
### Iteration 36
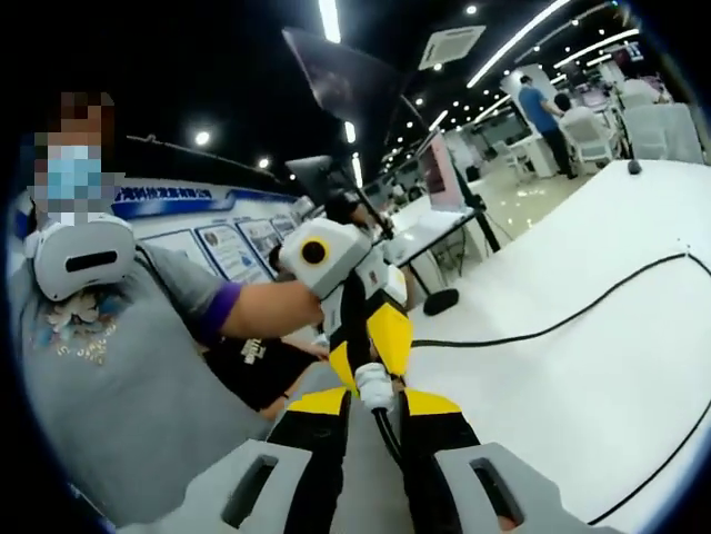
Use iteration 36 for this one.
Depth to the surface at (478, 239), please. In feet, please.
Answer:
Maybe 6 feet.

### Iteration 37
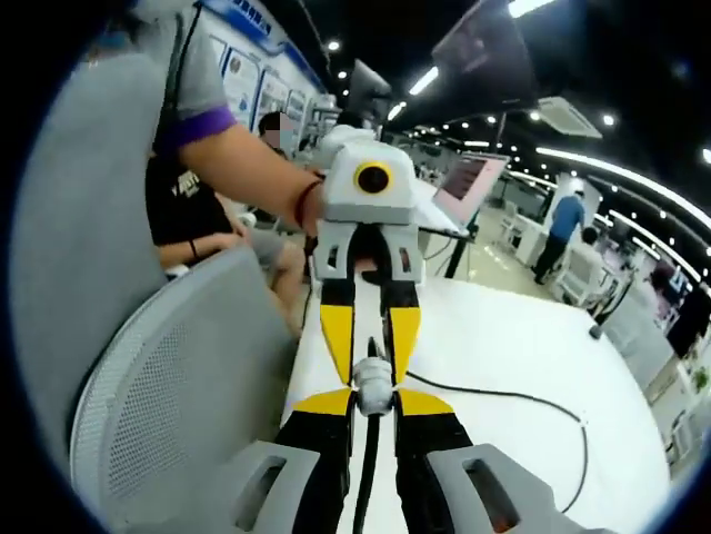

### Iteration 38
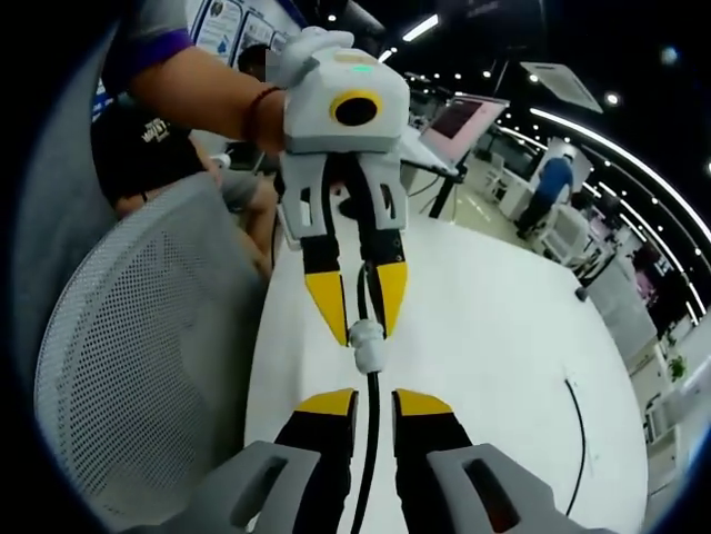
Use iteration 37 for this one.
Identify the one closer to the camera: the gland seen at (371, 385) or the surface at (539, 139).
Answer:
The gland seen at (371, 385), I think.
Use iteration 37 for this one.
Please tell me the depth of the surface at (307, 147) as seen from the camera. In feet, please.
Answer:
About 11 feet from the camera.
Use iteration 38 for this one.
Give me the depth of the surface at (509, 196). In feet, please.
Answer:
Close to 10 feet.
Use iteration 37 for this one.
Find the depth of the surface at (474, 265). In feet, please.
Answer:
9 feet.
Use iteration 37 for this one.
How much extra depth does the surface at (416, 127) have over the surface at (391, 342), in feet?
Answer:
by 15 feet
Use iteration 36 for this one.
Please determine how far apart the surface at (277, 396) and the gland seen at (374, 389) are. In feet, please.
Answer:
Just about 3 feet.
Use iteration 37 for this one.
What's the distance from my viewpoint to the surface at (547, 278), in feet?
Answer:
It's about 9 feet away.
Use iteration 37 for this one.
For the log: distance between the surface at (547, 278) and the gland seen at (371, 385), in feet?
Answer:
Around 12 feet.
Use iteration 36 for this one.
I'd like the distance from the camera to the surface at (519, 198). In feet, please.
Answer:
Looks like 9 feet.
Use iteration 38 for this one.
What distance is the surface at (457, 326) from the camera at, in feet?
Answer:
Estimated at 1 foot.
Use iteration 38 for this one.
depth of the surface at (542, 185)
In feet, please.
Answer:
The depth is 7 feet.
